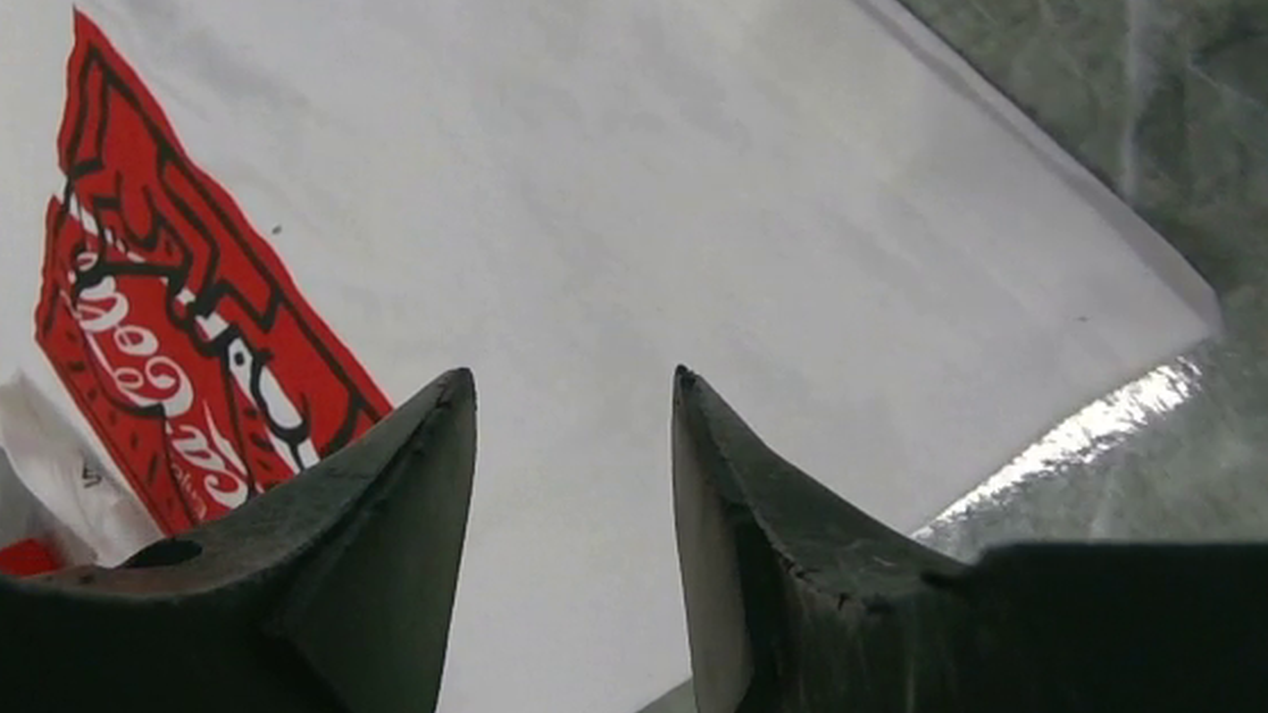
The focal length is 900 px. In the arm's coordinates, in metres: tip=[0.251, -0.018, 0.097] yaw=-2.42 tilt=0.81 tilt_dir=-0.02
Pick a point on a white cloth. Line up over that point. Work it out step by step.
White cloth: pixel (566, 123)
Going straight down, the gripper lands at: (808, 255)
Error right in the picture: about -0.073 m
Error up in the picture: about 0.024 m
Picture right, in the arm's axes = (cos(yaw), sin(yaw)) = (cos(-2.42), sin(-2.42)) = (-0.751, -0.661)
Picture up, in the arm's axes = (-sin(yaw), cos(yaw)) = (0.661, -0.751)
Move = error right * picture right + error up * picture up = -0.073 * (-0.751, -0.661) + 0.024 * (0.661, -0.751) = (0.071, 0.030) m
New position = tip + move = (0.251, -0.018) + (0.071, 0.030) = (0.322, 0.012) m
Distance to move = sqrt(0.071^2 + 0.030^2) = 0.077 m
Already lined up (within 0.02 m)? 0.077 >= 0.02, so no
